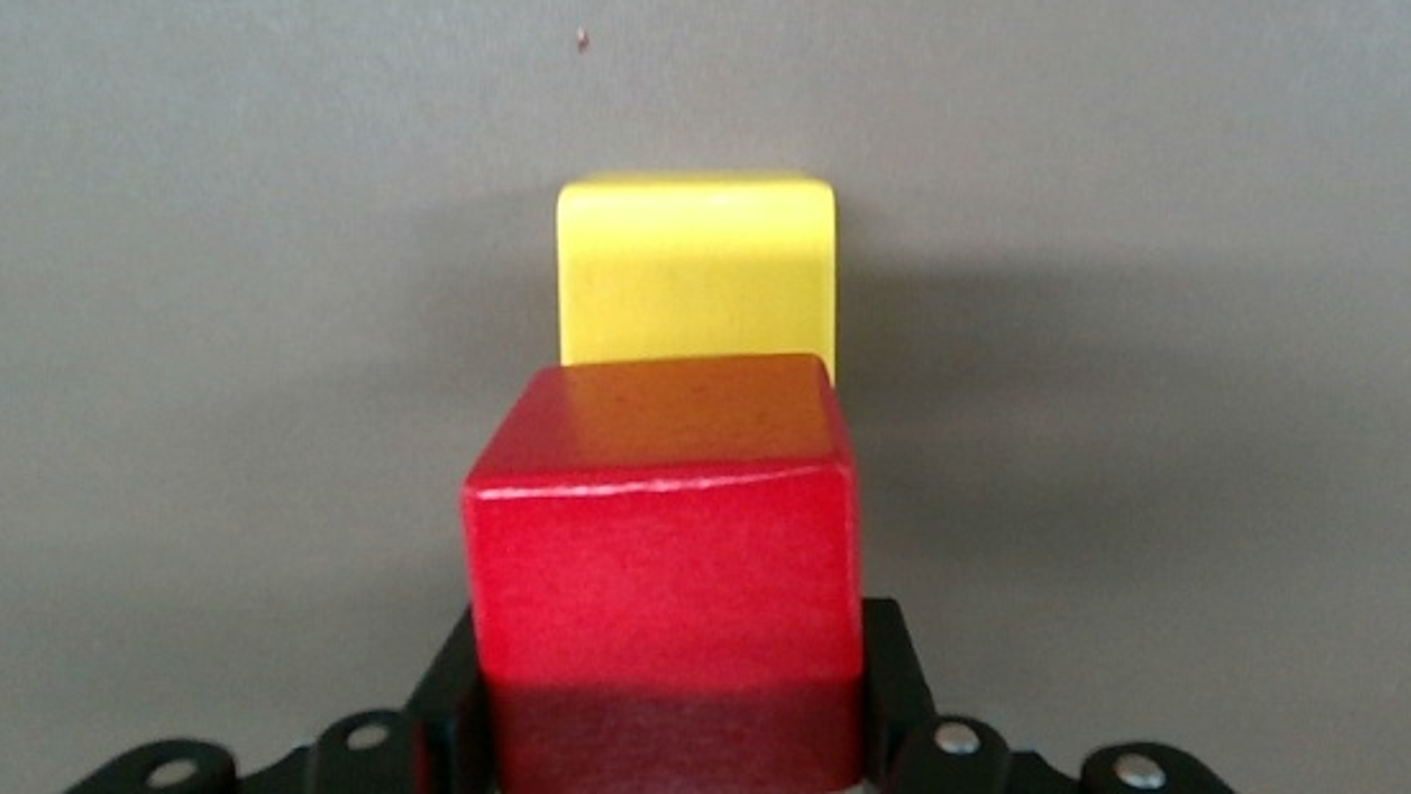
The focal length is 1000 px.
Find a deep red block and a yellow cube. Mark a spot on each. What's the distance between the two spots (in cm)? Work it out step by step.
Deep red block: pixel (659, 544), depth ≈ 12.6 cm
Yellow cube: pixel (692, 270), depth ≈ 18.3 cm
Offset across the image ≈ 3.5 cm
Depth offset = 18.3 - 12.6 = 5.7 cm
Total distance = √(offset across the image² + depth offset²) = √(3.5² + 5.7²) = 6.7 cm
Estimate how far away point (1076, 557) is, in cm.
23.5
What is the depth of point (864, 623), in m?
0.146
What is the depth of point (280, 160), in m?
0.212
